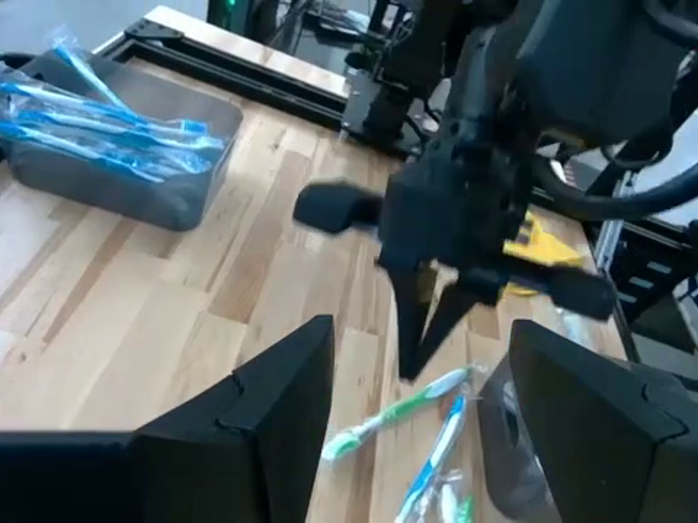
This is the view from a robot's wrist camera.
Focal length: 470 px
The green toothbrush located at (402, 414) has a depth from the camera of 421 mm.
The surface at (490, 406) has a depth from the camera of 424 mm.
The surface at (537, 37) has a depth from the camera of 168 mm.
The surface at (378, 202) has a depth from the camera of 290 mm.
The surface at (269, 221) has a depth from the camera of 539 mm.
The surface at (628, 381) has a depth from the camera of 70 mm.
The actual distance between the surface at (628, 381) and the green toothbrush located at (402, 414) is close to 370 mm.
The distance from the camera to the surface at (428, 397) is 438 mm.
